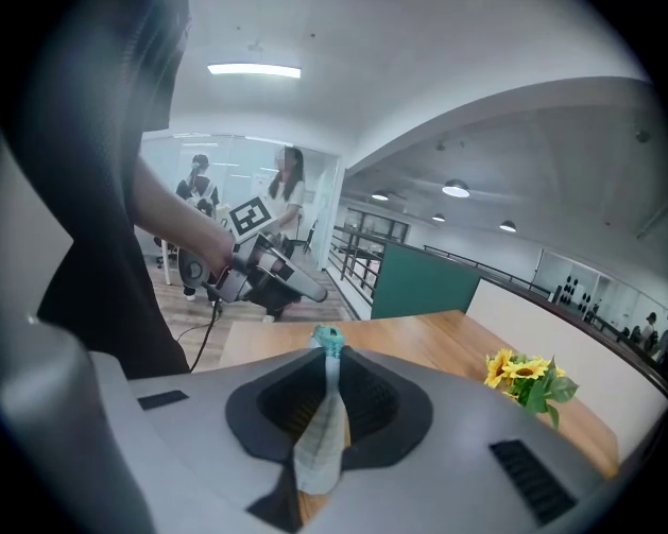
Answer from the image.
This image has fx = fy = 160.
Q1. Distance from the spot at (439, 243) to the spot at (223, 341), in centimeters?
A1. The straight-line distance between the spot at (223, 341) and the spot at (439, 243) is 673.2 centimeters.

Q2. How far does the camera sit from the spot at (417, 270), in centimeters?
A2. Relative to the camera, the spot at (417, 270) sits at a depth of 96.3 centimeters.

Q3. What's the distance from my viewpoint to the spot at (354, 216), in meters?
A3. The z-distance from the camera to the spot at (354, 216) is 4.859 meters.

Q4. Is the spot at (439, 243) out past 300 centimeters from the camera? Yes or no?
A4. yes

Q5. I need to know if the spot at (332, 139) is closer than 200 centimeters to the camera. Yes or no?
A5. no

